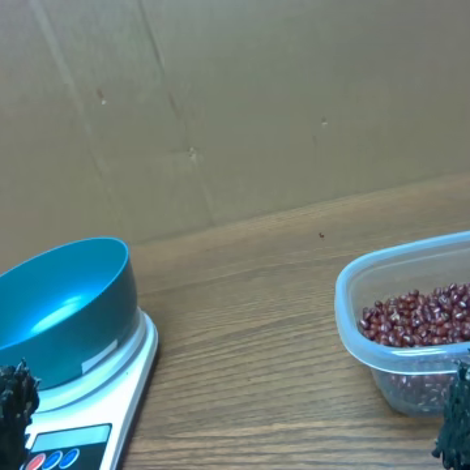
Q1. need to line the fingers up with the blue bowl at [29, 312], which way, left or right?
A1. left

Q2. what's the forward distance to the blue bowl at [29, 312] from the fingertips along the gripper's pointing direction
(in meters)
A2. 0.290 m

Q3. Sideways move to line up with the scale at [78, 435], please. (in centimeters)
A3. left: 12.8 cm

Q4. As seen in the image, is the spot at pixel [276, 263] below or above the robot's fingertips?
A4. above

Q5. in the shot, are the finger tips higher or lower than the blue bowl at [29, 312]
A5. lower

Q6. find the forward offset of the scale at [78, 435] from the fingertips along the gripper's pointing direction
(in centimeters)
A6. 15.6 cm

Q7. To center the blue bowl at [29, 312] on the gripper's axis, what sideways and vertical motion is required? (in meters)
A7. left: 0.225 m, down: 0.185 m

